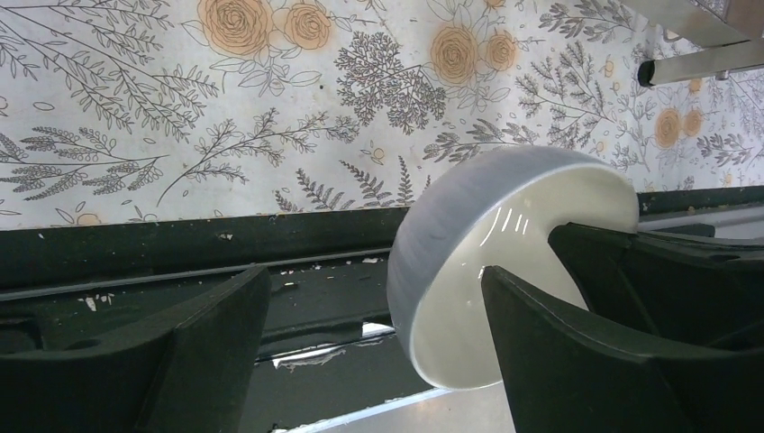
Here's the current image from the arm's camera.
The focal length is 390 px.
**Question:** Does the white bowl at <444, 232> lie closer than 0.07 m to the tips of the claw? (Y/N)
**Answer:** Y

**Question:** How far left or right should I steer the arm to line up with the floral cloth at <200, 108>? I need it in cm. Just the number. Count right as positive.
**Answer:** -10.2

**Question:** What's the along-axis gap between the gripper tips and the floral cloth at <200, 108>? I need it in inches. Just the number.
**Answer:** 4.3

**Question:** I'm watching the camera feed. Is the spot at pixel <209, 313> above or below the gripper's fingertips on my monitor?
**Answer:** below

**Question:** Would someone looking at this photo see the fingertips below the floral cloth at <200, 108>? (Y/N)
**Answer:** Y

